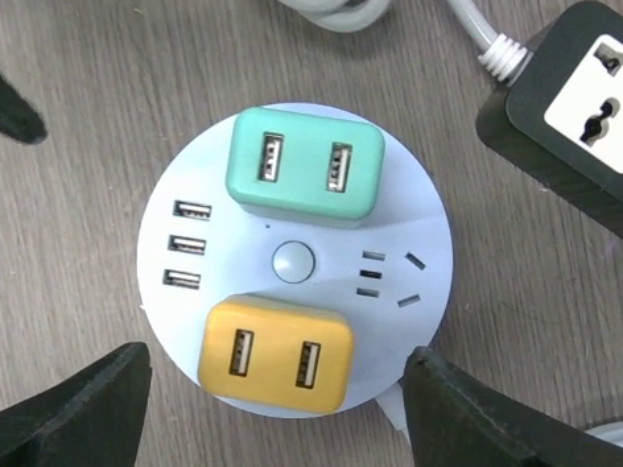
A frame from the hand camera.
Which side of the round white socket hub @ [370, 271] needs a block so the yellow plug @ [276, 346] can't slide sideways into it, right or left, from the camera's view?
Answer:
left
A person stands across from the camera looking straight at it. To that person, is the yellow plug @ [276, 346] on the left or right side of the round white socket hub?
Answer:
right
